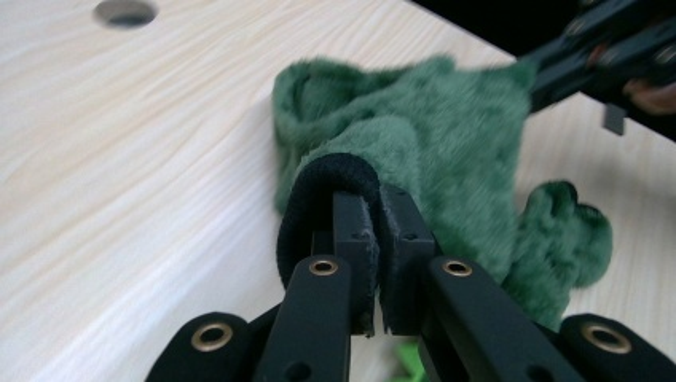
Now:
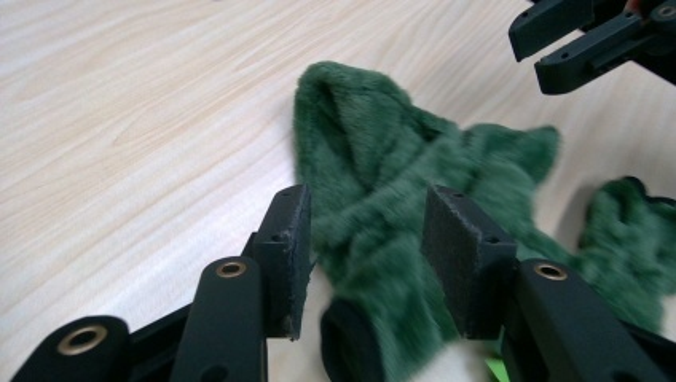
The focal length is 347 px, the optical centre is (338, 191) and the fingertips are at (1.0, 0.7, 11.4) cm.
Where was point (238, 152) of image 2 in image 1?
[146, 178]
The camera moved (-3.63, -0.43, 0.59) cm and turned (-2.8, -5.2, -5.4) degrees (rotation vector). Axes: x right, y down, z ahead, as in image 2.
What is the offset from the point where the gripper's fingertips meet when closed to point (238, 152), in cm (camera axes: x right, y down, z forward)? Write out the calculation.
Same point in image 1: (146, 178)
Lens distortion: small
With the camera's turn undone = (146, 178) rotated by (2.8, 5.2, 5.4) degrees = (187, 146)
Shift in x = 187 − 238 = -51 px
Pixels from centre = 187 − 338 = -151 px
Depth = (focal length × move right − pixels from centre × move ahead) ÷ shift = (347 × (-3.63) − (-151) × 0.59) ÷ (-51) = (-1259.61 − (-89.09)) ÷ (-51) = -1170.52 ÷ (-51) = 23.0 cm
Right of the camera = (x − centre x) × depth ÷ focal length = (238 − 338) × 23.0 ÷ 347 = -6.6 cm
Down from the camera = (y − centre y) × depth ÷ focal length = (152 − 191) × 23.0 ÷ 347 = -2.6 cm
Offset = (right, down, depth) − fingertips = (-6.6, -2.6, 23.0) − (1.0, 0.7, 11.4) = (-7.6, -3.3, 11.6) cm
Is that point where the fingertips would close? no
